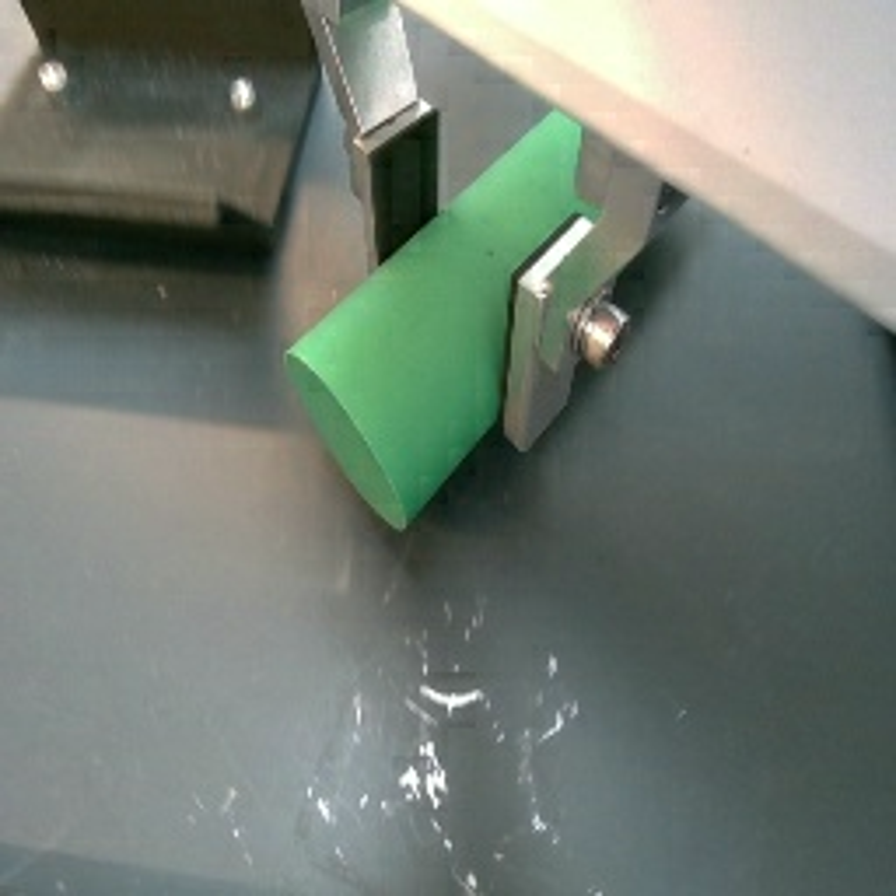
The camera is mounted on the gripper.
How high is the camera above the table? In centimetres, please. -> 13.8cm.
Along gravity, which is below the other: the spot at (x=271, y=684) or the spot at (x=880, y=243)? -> The spot at (x=271, y=684).
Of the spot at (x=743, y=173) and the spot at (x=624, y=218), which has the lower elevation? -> The spot at (x=624, y=218).
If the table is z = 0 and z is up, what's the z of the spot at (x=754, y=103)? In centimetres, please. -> 10.1cm.
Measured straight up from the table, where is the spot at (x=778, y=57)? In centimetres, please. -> 10.4cm.
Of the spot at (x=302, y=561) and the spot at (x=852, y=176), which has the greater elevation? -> The spot at (x=852, y=176).
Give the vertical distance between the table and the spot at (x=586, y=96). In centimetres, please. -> 9.4cm.
